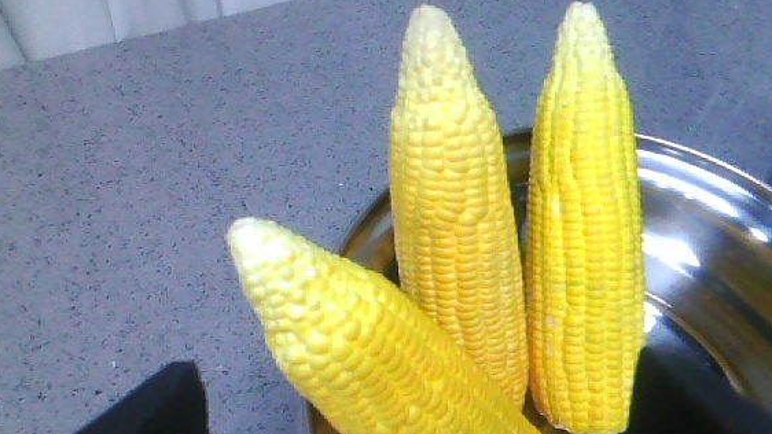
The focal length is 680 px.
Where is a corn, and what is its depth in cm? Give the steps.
Pixel: (394, 383)
Edges: (340, 431), (442, 330)
Apparent span = sqrt((442 - 340)^2 + (431 - 330)^2) = 144 px
Real span ≈ 4.3 cm
Depth = focal length * real span / apparent span = 680 * 4.3 / 144 = 20.3 cm
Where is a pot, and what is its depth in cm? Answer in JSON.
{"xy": [760, 297], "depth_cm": 31.1}
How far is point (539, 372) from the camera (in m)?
0.30
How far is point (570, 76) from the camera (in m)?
0.28
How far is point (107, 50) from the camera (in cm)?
51.3
